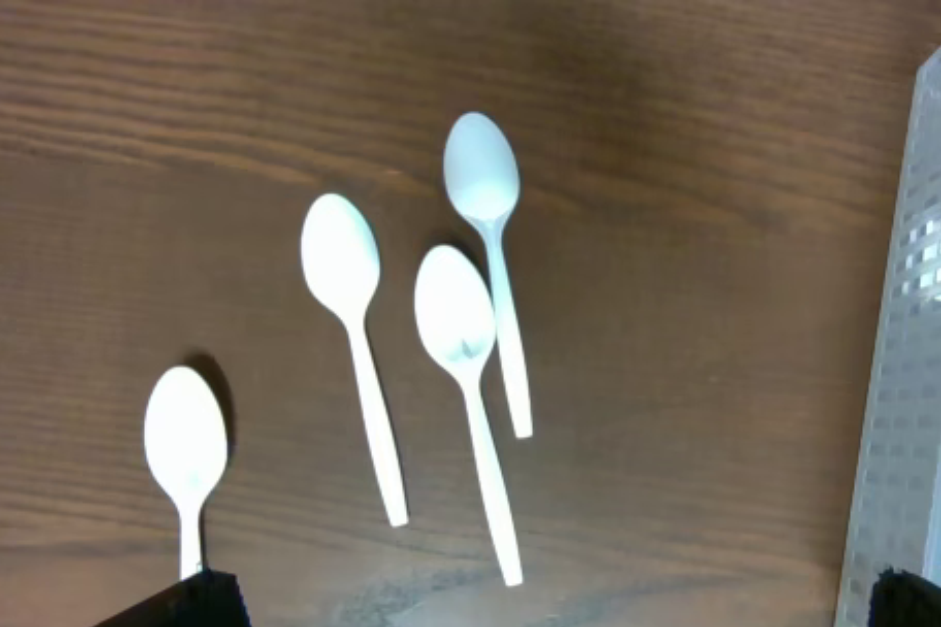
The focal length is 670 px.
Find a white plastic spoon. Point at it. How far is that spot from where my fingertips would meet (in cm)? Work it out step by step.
Where the fingertips would meet: at (543, 610), depth: about 9.5 cm
White plastic spoon: at (184, 419), depth: about 32.3 cm
Forward = object depth - fingertip depth = 32.3 - 9.5 = 22.8 cm
Right of the fingertips: about -17.6 cm
Down from the fingertips: about -1.1 cm
Total distance = sqrt(forward^2 + right^2 + down^2) = sqrt(22.8^2 + (-17.6)^2 + (-1.1)^2) = 28.8 cm
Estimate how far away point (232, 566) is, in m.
0.321
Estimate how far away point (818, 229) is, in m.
0.355
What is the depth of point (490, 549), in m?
0.330
